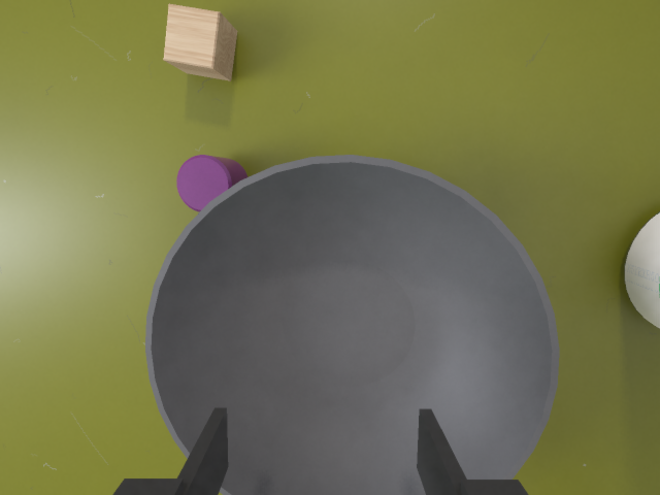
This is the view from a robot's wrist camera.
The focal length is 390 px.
The straight-line distance between point (571, 120) and the block at pixel (200, 42) is 18.9 centimeters.
The distance of the cylinder at pixel (206, 178) from the bowl at pixel (351, 330) is about 11.5 centimeters.
When the bowl at pixel (351, 330) and the cylinder at pixel (206, 178) are compared by camera distance, the farther is the bowl.
The distance separating point (451, 135) and point (497, 467) is roughly 16.4 centimeters.
Measured from the camera, the block at pixel (200, 42) is 18.5 centimeters away.
In terms of distance to the camera, between point (447, 408) and point (497, 467) the larger belongs to point (447, 408).
The z-distance from the camera to point (285, 56) is 20.6 centimeters.
